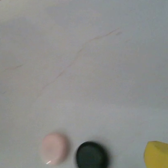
**Distance from the jaw tips to the pink disc located at (53, 148) along the approach axis in inches?**
5.2 inches

**on the wrist cam picture how far up or down is the black disc located at (92, 159) from where the fingers aim
I need it in inches.**
4.5 inches down

**How far should you strafe to line up with the pink disc located at (53, 148) in inches?**
0.6 inches left

**What is the remaining forward travel for the fingers to reach the black disc located at (92, 159) in inches?**
3.5 inches

**By how much, and which way, is the black disc located at (92, 159) off to the side of the gripper in inches?**
1.6 inches right

